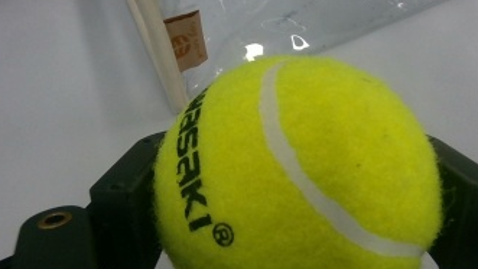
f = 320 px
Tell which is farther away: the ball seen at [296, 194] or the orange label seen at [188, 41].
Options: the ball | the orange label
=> the orange label
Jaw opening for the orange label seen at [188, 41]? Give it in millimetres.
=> 15 millimetres.
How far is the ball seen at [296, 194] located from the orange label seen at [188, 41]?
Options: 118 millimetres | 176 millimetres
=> 118 millimetres
